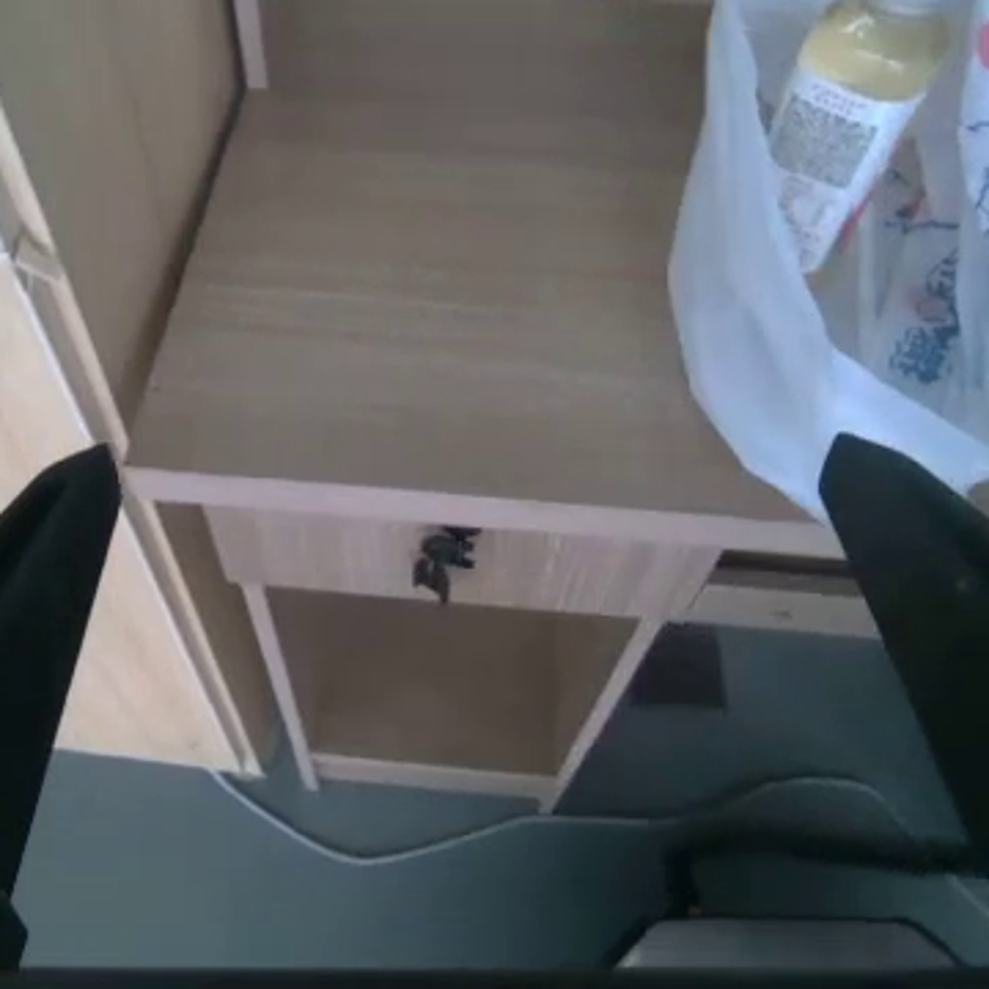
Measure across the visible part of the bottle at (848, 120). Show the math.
Physical span ≈ 6.2 cm
Endpoints: (786, 87), (895, 146)
Span in pixels = √((895 - 786)² + (146 - 87)²) = 124 px
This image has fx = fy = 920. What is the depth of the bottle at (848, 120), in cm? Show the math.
Depth = focal length × physical span / span in pixels = 920 × 6.2 / 124 = 46.0 cm
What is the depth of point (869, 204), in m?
0.576
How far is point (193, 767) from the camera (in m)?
1.126
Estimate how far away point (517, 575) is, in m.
0.555
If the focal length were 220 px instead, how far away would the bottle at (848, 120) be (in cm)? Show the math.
Depth = focal length × physical span / span in pixels = 220 × 6.2 / 124 = 11.0 cm
